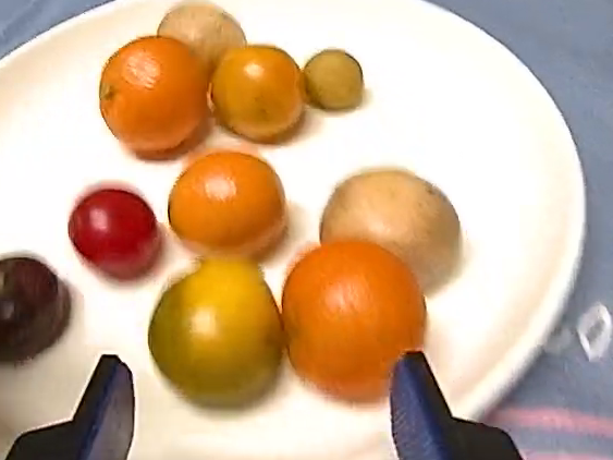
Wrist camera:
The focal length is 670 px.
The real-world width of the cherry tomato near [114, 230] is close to 3 centimeters.
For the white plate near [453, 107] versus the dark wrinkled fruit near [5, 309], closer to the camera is the dark wrinkled fruit.
